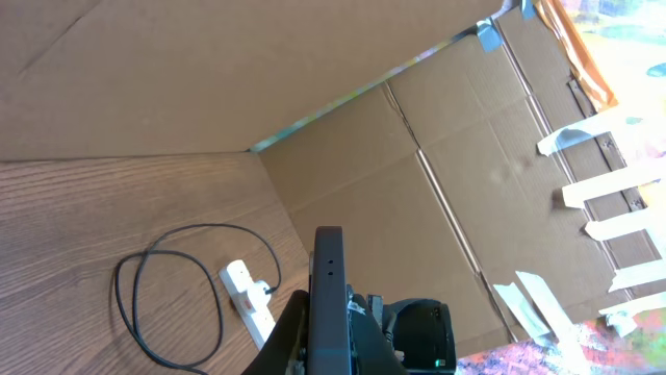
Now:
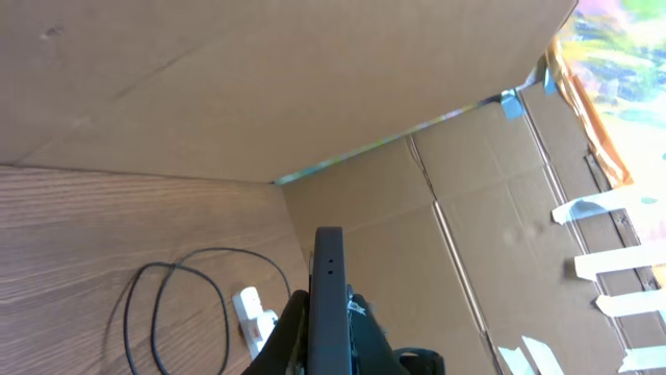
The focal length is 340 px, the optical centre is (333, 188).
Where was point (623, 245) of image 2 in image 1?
[610, 169]
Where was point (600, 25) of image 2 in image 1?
out of view
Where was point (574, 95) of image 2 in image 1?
[554, 16]
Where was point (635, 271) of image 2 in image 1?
[622, 193]
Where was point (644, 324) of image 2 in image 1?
[632, 243]
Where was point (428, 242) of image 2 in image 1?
[415, 191]
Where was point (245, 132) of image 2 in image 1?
[200, 97]
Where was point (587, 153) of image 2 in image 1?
[570, 79]
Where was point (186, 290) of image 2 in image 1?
[166, 273]
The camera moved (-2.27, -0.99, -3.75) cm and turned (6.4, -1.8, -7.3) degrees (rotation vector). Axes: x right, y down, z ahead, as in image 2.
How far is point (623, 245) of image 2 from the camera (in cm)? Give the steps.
In image 1: (610, 169)
Lens distortion: small
Without the rotation = (610, 169) rotated by (-6.4, 1.8, 7.3) degrees = (628, 244)
Shift in x = 628 - 623 = 5 px, too small to triangulate
Depth: about 84.5 cm
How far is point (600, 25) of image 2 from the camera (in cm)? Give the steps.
In image 1: out of view, so can't triangulate
Depth: about 88.9 cm
